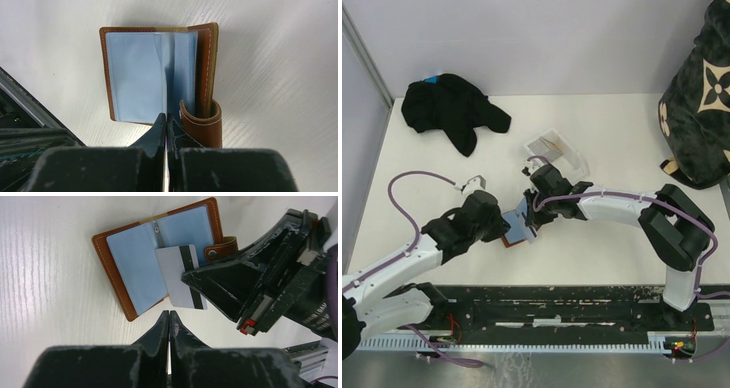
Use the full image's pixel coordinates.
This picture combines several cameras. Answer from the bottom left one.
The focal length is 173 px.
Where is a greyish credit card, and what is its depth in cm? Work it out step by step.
Location: (175, 272)
Endpoints: (175, 246), (187, 308)
Apparent size = √((187 − 175)² + (308 − 246)²) = 63 px
Physical size ≈ 8.1 cm
Distance from the camera = focal length × physical size / apparent size = 173 × 8.1 / 63 = 22.2 cm
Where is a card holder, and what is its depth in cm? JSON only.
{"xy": [135, 268], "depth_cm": 19.8}
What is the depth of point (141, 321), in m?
0.232
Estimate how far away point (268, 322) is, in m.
0.138
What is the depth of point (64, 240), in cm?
17.0
